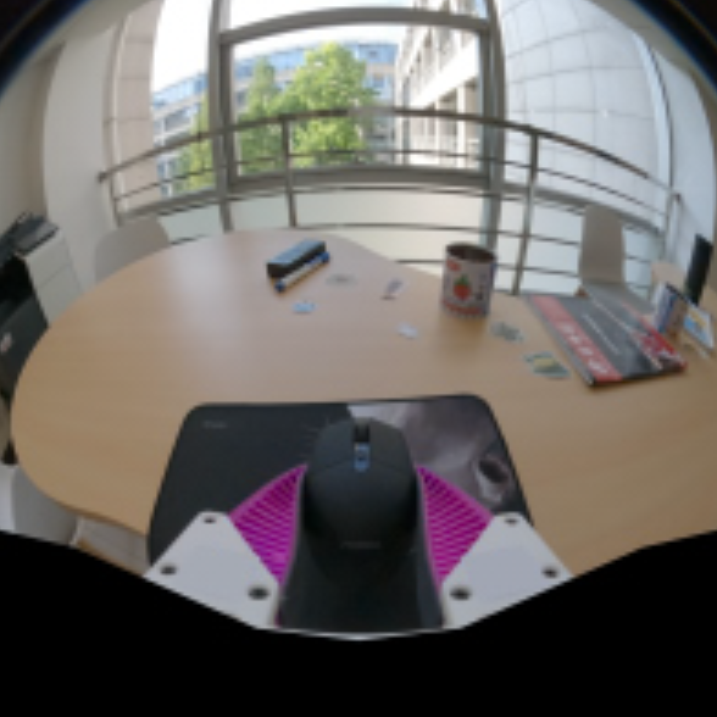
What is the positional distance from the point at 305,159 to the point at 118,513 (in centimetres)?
171.4

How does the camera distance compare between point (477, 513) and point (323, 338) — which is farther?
point (323, 338)

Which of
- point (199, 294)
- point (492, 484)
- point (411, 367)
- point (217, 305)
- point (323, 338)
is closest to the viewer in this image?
point (492, 484)

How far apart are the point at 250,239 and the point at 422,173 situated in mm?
1170

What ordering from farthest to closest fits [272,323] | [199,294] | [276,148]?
[276,148]
[199,294]
[272,323]

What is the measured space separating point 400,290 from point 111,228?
224.0cm

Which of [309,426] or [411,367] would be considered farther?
[411,367]

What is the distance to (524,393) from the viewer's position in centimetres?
30.4

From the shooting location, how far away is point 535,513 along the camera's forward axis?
202mm

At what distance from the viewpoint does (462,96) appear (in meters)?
1.159

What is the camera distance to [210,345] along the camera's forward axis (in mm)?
387

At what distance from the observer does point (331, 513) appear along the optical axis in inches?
4.59

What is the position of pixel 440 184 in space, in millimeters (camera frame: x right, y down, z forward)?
(440, -925, 1490)

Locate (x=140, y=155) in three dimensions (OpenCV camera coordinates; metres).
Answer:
(-1.370, -1.258, 1.315)

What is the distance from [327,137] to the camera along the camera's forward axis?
4.400 feet

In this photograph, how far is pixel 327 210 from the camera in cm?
159.1

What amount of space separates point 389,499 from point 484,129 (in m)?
1.827

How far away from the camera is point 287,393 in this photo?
31.9 cm

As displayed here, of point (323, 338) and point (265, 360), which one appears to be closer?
point (265, 360)

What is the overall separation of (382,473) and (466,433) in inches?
6.50

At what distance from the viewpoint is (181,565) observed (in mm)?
66

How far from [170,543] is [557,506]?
0.310 meters

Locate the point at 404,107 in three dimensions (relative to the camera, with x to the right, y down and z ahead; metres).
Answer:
(0.225, -1.227, 1.198)
